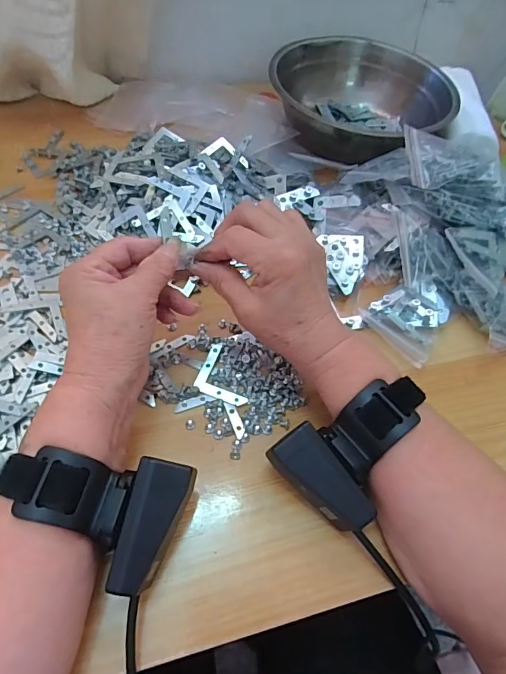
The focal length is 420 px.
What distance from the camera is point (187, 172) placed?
40.9cm

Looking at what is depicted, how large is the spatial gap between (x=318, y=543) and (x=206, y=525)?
7.3cm

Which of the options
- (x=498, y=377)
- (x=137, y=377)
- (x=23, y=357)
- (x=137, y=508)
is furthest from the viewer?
(x=498, y=377)

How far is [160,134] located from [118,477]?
383 millimetres

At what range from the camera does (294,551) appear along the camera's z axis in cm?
26.7

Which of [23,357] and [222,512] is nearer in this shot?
[222,512]

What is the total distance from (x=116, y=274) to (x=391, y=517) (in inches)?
8.99

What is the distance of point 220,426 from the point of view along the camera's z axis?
0.307m

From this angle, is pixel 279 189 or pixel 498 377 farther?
pixel 279 189

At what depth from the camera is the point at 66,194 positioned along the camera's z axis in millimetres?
426

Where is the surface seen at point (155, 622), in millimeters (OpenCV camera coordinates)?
(-56, 164, 244)

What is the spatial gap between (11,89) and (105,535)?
1.752 ft

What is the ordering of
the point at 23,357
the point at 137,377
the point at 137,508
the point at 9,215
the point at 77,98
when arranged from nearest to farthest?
the point at 137,508 → the point at 137,377 → the point at 23,357 → the point at 9,215 → the point at 77,98

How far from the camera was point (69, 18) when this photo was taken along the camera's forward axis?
0.412 meters

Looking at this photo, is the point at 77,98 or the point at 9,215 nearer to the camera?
the point at 9,215

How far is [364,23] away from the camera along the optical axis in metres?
0.591

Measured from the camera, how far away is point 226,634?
244mm

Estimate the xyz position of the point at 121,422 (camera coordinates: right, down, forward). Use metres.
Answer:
(-0.079, 0.051, 0.255)

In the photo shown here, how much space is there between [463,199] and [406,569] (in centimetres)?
31.5

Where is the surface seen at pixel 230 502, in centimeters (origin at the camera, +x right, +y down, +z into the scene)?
(-1.5, 10.9, 28.0)

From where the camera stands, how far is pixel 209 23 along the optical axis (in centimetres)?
57.7

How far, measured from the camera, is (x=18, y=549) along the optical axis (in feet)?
0.657

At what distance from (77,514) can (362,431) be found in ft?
0.542
